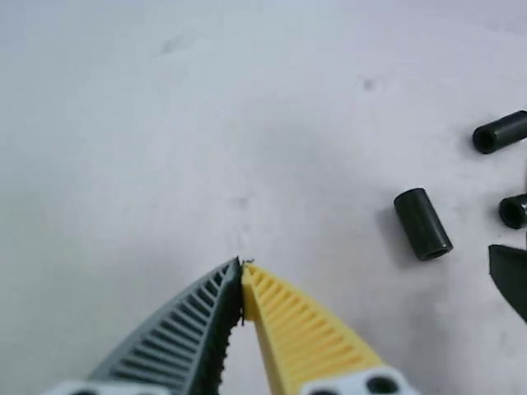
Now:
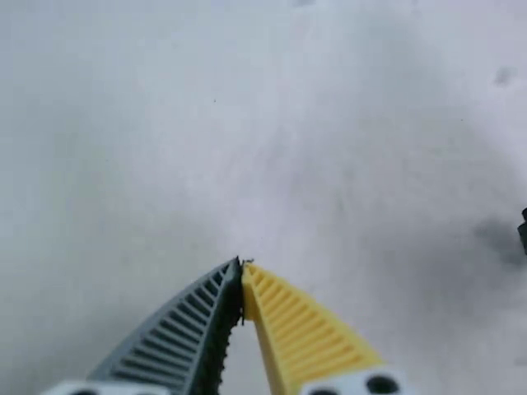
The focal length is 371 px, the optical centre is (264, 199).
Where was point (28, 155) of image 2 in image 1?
out of view
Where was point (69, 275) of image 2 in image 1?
out of view
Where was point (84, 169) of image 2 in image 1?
out of view
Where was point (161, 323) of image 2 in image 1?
on the gripper
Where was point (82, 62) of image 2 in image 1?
out of view
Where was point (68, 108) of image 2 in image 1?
out of view
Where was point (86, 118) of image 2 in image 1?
out of view
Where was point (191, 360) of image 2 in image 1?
on the gripper
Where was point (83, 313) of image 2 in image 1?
out of view
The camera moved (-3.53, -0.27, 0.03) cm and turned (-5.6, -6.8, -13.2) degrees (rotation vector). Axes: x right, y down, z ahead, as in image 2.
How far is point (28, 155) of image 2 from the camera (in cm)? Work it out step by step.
Match in image 1: out of view, so can't triangulate
Depth by eye ≈ 19.6 cm
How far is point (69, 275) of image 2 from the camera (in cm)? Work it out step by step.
Match in image 1: out of view, so can't triangulate
Depth by eye ≈ 17.2 cm
